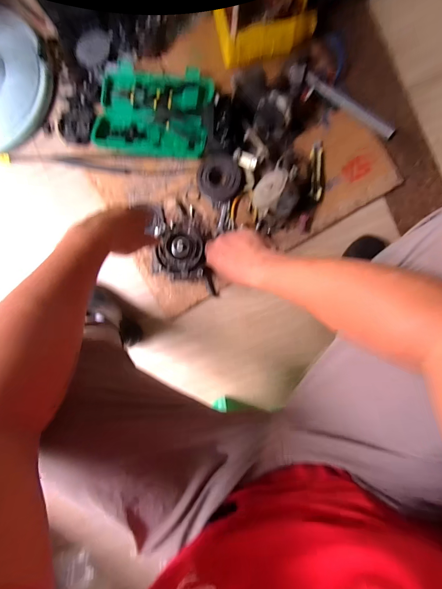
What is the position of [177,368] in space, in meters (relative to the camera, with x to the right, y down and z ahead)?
(-0.121, 0.208, 0.804)

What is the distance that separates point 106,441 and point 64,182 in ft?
2.45

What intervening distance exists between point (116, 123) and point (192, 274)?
1.598 feet

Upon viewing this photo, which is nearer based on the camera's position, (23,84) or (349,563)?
(349,563)

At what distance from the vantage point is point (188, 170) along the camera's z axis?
0.76 meters

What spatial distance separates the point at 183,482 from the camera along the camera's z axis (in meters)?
0.36

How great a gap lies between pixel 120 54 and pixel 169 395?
89.2cm

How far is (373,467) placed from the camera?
12.86 inches

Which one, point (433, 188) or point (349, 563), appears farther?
point (433, 188)

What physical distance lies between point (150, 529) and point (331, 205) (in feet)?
2.41

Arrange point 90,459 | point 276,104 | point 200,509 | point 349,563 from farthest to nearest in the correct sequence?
point 276,104 → point 200,509 → point 90,459 → point 349,563

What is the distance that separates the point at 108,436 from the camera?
333 millimetres

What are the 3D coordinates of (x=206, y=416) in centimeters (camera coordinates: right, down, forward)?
(-2.2, 17.9, 42.2)

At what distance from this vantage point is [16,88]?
796 millimetres

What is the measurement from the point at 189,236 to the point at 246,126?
316 mm

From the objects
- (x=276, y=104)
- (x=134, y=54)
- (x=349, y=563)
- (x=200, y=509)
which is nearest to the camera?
(x=349, y=563)

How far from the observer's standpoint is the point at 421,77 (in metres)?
0.78

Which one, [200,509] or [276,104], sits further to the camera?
[276,104]

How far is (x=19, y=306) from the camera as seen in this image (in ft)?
0.86

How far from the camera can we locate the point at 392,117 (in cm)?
72.4

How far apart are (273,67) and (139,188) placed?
1.664 feet

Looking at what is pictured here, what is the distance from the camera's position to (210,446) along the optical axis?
401 millimetres

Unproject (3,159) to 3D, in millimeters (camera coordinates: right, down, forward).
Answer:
(-628, -388, 828)
